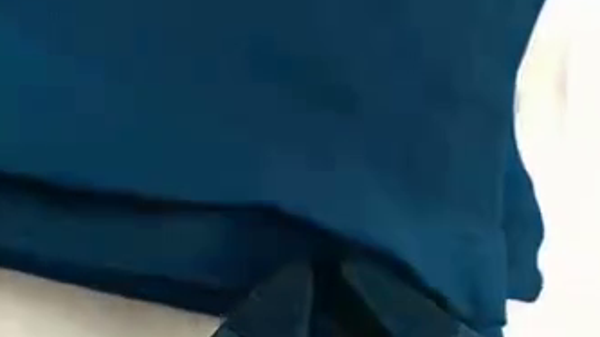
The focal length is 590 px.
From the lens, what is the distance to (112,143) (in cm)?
10.4

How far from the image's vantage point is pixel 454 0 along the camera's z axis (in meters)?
0.152

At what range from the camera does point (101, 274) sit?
10.1 centimetres

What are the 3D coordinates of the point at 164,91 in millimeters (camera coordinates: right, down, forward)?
(-27, -15, 113)

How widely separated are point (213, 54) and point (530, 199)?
84mm

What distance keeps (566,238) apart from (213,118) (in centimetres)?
10.8

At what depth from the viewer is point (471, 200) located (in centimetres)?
12.9

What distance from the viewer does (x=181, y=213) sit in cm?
10.5

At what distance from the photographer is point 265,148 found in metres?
0.115

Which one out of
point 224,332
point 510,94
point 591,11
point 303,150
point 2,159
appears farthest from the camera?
point 591,11

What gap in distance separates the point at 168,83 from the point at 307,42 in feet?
0.110

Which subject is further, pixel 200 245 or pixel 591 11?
pixel 591 11

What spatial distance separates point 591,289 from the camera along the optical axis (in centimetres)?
16.1

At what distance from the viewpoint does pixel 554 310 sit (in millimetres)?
154

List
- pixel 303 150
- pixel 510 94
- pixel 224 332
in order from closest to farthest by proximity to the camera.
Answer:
pixel 224 332 < pixel 303 150 < pixel 510 94

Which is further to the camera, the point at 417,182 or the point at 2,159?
the point at 417,182

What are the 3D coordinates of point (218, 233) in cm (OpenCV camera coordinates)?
(-1.5, 1.2, 10.6)

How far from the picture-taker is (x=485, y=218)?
0.419 ft

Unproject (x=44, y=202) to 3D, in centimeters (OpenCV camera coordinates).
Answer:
(-4.5, 0.6, 9.9)

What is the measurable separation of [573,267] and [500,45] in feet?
0.206

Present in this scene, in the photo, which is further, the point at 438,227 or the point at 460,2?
the point at 460,2

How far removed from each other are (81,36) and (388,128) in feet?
0.217

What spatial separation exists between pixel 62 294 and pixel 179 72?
48 millimetres
